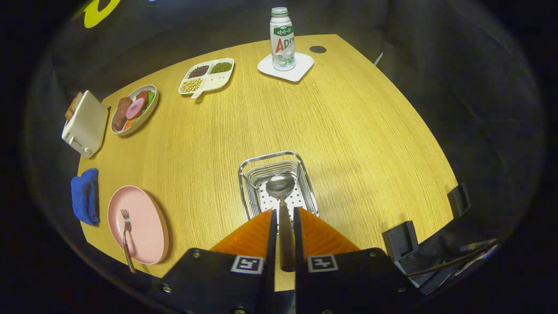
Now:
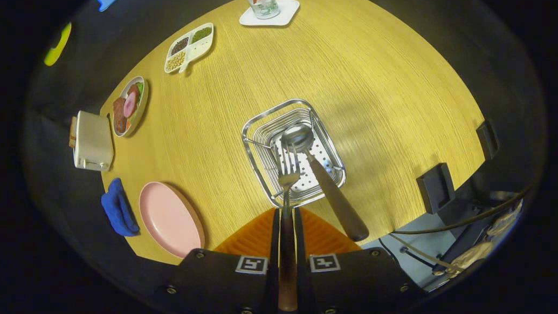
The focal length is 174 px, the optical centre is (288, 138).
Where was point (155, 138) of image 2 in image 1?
[148, 149]
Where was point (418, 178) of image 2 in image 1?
[383, 232]
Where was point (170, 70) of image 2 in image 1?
[183, 92]
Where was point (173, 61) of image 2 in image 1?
[189, 84]
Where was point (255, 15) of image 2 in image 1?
[272, 64]
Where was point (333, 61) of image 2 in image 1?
[328, 124]
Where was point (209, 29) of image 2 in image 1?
[229, 66]
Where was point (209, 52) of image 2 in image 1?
[223, 88]
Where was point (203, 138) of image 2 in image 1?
[195, 165]
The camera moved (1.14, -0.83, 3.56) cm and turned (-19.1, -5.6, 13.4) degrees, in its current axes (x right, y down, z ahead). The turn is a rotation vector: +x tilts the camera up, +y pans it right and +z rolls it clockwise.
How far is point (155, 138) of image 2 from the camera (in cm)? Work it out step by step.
In image 1: (148, 149)
Lens distortion: too large to triangulate
Depth: about 32.6 cm
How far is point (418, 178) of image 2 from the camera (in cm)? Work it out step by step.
In image 1: (383, 232)
Lens distortion: too large to triangulate
Depth: about 20.8 cm
